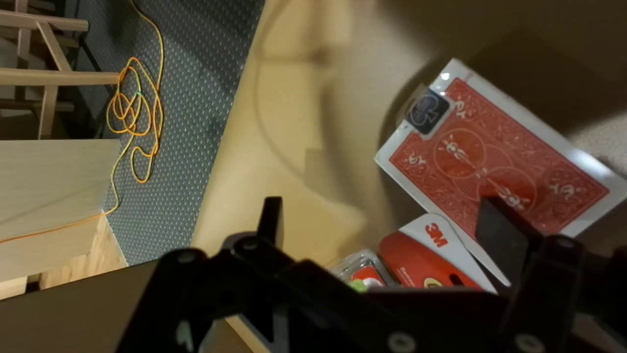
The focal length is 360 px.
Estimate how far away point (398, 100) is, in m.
0.23
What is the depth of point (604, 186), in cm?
14.5
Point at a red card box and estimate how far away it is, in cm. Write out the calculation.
Location: (490, 157)
Opposite edges: (463, 230), (540, 120)
Size in pixels = sqrt((540 - 463)^2 + (230 - 120)^2) = 134 px
True size ≈ 6.1 cm
Distance = focal length * true size / size in pixels = 360 * 6.1 / 134 = 16.4 cm
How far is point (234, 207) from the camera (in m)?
0.36
